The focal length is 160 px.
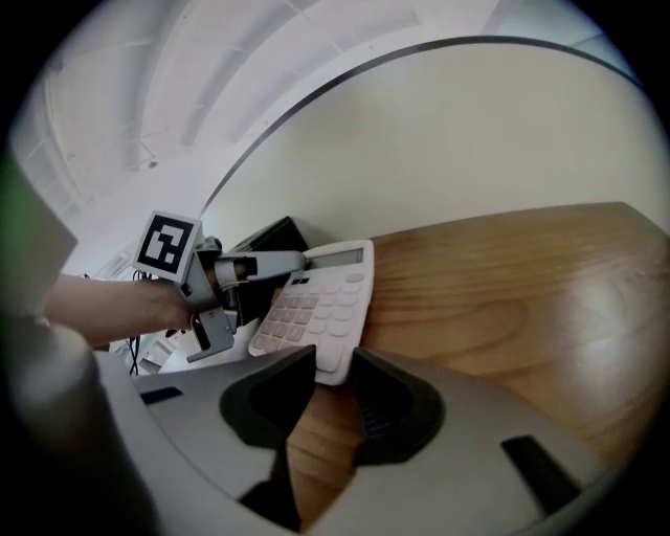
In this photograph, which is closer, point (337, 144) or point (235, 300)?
point (235, 300)

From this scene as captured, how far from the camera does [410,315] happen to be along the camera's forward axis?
13.0 cm

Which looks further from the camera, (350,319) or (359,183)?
(359,183)

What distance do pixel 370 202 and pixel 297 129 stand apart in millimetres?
176

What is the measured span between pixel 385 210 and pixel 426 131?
0.13 m

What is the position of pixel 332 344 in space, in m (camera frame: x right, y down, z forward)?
(-0.003, 0.061, 0.116)

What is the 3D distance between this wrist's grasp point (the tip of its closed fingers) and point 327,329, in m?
0.02

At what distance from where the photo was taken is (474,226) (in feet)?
0.59

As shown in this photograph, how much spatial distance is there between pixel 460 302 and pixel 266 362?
151 mm

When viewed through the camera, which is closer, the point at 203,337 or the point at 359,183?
the point at 203,337

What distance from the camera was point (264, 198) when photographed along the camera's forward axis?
1.053 ft

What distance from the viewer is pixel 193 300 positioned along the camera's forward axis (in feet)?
0.40

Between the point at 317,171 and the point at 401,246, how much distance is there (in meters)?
0.19

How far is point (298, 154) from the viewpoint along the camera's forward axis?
23.9 centimetres

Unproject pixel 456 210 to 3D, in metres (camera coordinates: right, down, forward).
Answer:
(0.187, -0.088, 0.203)

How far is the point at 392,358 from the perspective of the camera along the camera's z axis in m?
0.08

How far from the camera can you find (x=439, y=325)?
110 millimetres

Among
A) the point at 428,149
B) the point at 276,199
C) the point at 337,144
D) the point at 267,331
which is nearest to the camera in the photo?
the point at 267,331

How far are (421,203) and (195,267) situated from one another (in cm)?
30.3

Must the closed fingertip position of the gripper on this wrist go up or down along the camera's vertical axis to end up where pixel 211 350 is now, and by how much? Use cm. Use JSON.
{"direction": "down", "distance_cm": 3.2}

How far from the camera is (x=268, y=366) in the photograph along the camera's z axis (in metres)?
0.07

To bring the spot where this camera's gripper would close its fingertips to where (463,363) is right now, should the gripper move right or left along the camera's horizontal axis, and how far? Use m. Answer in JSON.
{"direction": "right", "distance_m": 0.092}

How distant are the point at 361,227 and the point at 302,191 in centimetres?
13.4

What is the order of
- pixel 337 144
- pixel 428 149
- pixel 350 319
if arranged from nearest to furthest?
1. pixel 350 319
2. pixel 428 149
3. pixel 337 144

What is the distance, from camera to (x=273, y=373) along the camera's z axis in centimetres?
6.2

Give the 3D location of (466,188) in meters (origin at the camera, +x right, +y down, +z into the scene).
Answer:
(0.190, -0.115, 0.178)

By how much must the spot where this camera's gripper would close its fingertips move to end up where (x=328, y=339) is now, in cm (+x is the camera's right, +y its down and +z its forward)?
(0.1, 0.4, 1.2)
